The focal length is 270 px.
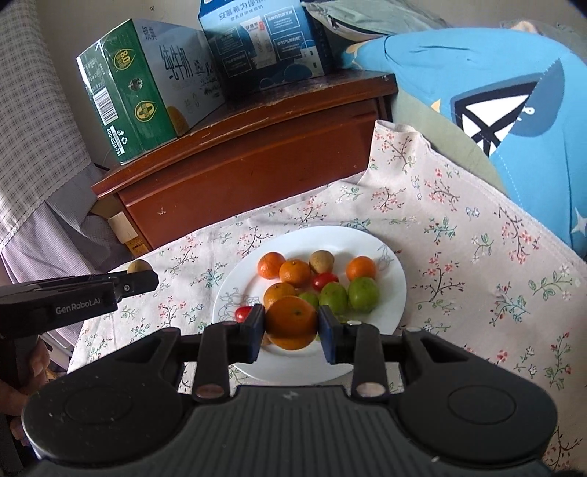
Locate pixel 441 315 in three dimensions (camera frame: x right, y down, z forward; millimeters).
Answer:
(136, 62, 214)

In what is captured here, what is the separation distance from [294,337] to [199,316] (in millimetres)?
218

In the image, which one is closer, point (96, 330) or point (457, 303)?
point (457, 303)

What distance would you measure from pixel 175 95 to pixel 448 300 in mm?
431

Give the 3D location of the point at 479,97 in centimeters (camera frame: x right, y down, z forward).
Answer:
(16.4, -12.9, 16.7)

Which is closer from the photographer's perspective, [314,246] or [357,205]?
[314,246]

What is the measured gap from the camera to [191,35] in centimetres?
39.8

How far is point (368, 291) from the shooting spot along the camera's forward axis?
23.5cm

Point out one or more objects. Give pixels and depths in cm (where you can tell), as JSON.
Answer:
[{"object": "brown fruit", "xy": [138, 265]}, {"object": "plate", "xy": [388, 257], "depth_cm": 27.7}]

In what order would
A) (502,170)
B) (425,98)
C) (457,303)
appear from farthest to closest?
(425,98) → (457,303) → (502,170)

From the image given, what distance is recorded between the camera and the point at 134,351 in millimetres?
71

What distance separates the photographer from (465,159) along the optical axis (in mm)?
224

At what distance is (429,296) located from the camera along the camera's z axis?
0.239 meters

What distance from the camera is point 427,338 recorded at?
78 millimetres

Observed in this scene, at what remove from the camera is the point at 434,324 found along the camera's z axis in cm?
21.1

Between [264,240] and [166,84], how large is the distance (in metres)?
0.269

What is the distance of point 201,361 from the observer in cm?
7.0

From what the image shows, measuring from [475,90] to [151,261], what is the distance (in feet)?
1.668
